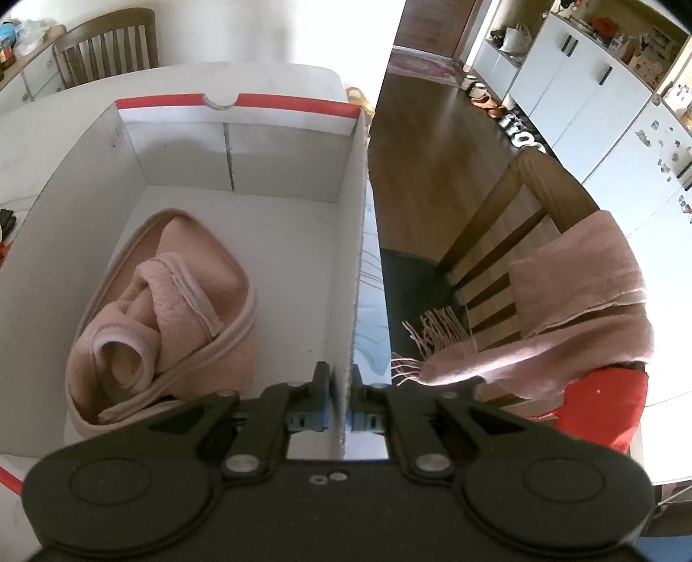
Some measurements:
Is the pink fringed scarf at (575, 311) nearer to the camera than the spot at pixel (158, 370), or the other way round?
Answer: spot at pixel (158, 370)
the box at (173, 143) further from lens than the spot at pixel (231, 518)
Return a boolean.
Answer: true
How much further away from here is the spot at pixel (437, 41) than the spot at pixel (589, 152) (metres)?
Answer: 0.852
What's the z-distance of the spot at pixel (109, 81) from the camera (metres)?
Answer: 0.357
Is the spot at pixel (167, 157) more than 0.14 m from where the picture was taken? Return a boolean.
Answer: true
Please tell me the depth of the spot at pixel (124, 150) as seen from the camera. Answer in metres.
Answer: 0.209
